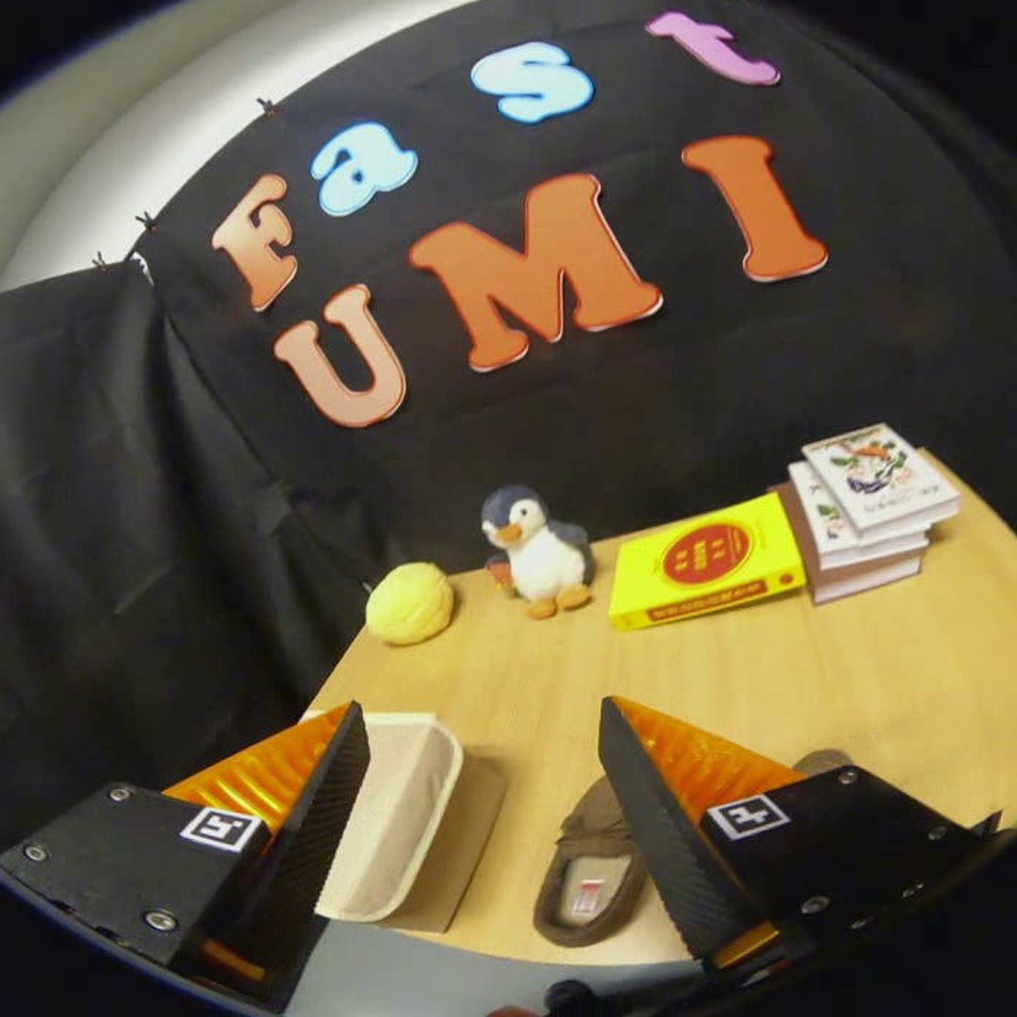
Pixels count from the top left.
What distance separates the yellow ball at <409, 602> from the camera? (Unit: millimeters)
About 812 mm from the camera.
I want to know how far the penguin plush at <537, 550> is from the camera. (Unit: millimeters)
Estimated at 749 mm.
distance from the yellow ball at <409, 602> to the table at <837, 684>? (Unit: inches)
Roughly 26.4 in in a straight line.
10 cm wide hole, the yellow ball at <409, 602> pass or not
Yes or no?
No
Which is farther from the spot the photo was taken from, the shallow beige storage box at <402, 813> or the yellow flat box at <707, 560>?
The yellow flat box is further.
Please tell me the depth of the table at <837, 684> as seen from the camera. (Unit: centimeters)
That's 36.6 cm.
